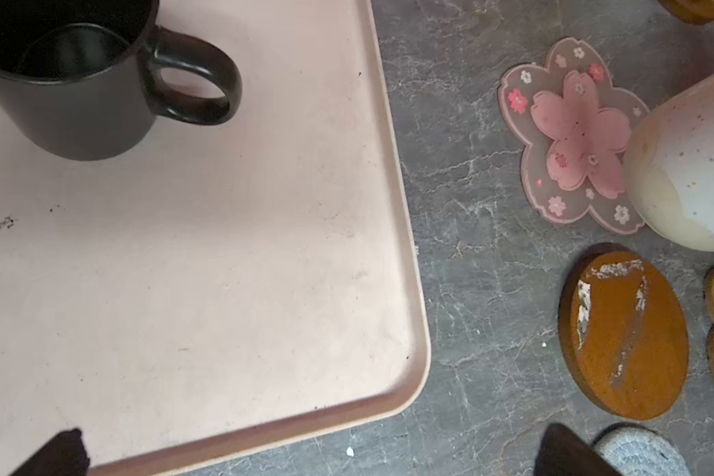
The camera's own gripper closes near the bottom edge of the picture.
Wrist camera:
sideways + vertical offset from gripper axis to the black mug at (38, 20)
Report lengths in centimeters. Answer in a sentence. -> Go 14.3 cm to the left and 5.4 cm up.
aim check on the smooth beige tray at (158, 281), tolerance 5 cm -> No
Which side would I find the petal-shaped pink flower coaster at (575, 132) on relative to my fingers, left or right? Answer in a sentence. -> I'm going with right.
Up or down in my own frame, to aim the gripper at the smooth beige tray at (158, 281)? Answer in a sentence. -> To aim directly at the smooth beige tray at (158, 281), the end effector must shift, in its own frame, down.
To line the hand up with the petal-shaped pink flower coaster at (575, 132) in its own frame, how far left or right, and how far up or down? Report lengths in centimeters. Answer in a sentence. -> The alignment correction needed for the petal-shaped pink flower coaster at (575, 132) in the gripper's frame is 21.5 cm to the right and 3.7 cm down.
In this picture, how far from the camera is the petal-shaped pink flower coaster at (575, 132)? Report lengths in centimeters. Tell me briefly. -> 36.7 cm from the camera.
